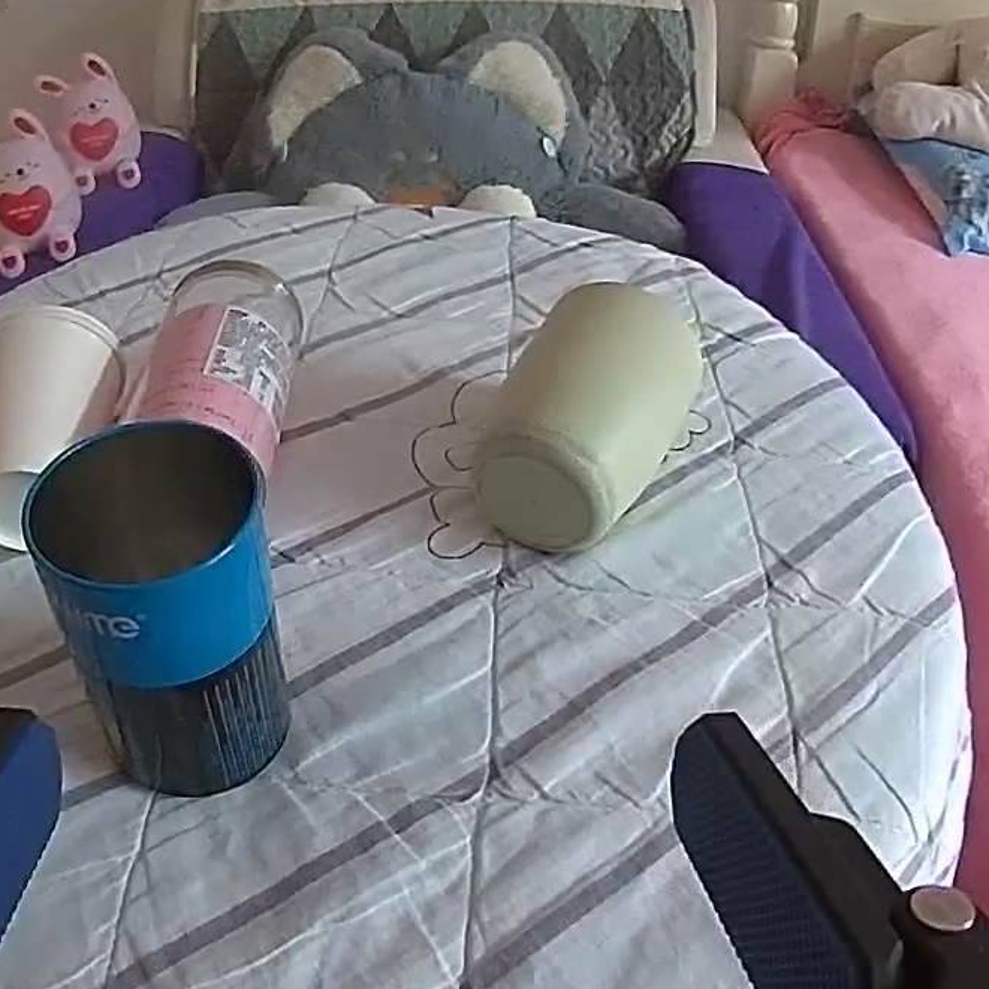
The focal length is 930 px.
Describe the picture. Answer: Two gripper jaws reach toward a round cloth-covered table holding several cups, with a big grey plush toy and two pink figures behind it.
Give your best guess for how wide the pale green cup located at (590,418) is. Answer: 73 millimetres
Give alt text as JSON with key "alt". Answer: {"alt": "Cups on a round table covered with a striped quilted cloth, with plush and pink toys behind it"}
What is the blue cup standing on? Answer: The blue cup is standing on the striped quilted cloth covering the round table.
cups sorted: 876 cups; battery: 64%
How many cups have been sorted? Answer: 876 cups have been sorted.
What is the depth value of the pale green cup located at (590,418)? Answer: 341 millimetres
